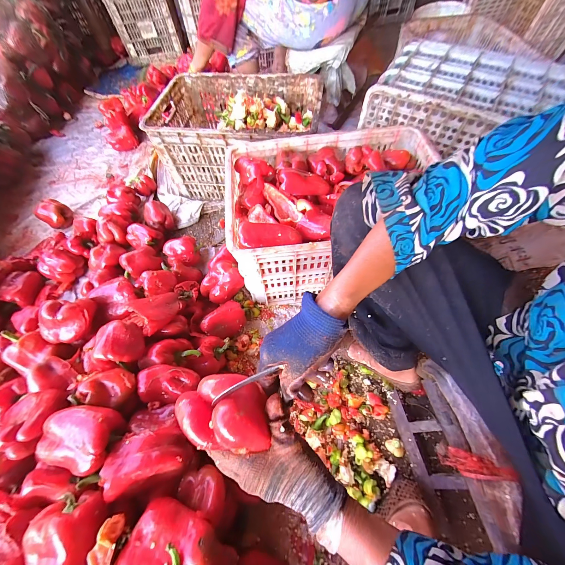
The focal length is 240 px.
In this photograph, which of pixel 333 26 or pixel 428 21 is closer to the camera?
pixel 333 26

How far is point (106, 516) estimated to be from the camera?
1.150 ft

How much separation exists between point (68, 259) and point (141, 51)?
166.9cm

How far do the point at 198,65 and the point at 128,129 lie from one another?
439mm

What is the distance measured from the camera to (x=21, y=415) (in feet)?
1.390

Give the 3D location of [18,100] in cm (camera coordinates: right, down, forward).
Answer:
(-119.0, -81.9, 108.1)

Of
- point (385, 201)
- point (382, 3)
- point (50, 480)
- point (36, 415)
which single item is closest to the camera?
point (385, 201)

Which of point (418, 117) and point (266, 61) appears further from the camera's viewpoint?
point (266, 61)

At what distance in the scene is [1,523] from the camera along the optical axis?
0.349m

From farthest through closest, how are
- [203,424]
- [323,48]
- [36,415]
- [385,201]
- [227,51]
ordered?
[227,51]
[323,48]
[36,415]
[385,201]
[203,424]

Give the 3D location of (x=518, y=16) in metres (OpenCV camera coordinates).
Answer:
(1.100, -1.241, 1.117)

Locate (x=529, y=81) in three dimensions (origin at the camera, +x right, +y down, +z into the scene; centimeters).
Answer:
(62.1, -50.6, 60.2)

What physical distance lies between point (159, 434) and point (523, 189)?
574 mm

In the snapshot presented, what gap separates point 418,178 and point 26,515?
2.349ft

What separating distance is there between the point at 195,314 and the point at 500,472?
660mm

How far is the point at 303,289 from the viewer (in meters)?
0.647

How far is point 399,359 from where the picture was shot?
483 mm

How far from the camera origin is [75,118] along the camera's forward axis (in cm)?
127.8

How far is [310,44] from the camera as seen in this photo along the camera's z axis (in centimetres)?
92.5

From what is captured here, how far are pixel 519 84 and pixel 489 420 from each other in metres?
0.803

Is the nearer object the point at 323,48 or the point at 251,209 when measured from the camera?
the point at 251,209

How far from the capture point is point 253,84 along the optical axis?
88.3 cm

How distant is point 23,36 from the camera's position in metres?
1.082
